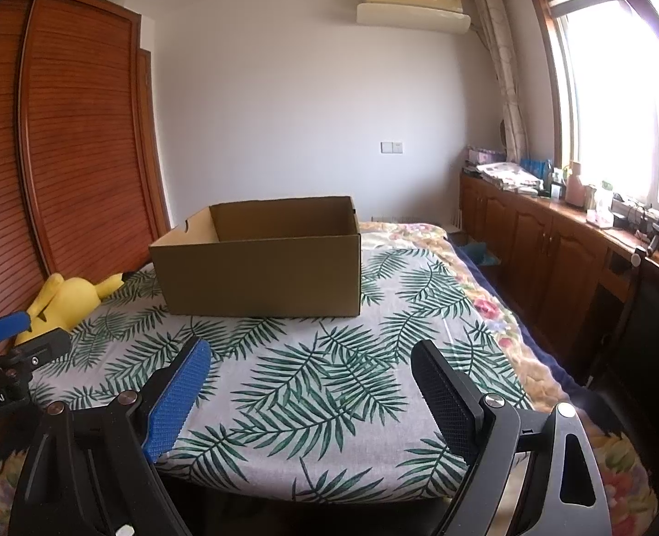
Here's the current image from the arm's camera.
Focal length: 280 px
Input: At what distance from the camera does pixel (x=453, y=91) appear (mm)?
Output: Roughly 1779 mm.
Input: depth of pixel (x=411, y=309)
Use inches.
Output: Roughly 15.9 in.
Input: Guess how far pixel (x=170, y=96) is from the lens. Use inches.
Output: Roughly 70.3 in.
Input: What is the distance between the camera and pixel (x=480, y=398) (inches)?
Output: Roughly 2.9 in.
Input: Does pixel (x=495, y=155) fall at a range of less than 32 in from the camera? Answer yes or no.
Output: No.
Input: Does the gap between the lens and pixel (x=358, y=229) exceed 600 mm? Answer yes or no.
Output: No.
